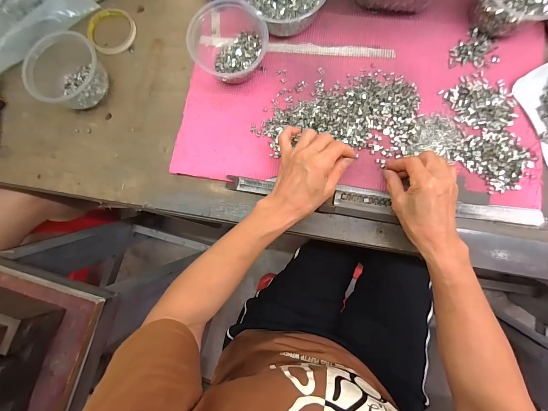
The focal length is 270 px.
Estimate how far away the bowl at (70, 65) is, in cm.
43.8
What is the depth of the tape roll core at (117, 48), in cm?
47.9
